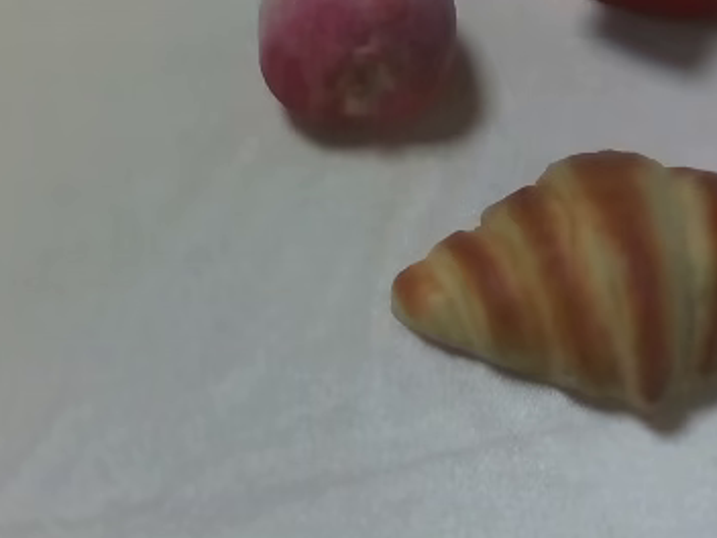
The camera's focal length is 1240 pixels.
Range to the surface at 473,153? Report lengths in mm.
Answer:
437
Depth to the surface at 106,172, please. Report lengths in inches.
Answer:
16.7
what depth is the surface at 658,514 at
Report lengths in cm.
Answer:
37.8
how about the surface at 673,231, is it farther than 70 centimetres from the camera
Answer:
no
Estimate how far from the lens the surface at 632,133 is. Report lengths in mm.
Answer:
446
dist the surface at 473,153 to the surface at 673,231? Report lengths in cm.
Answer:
8.9
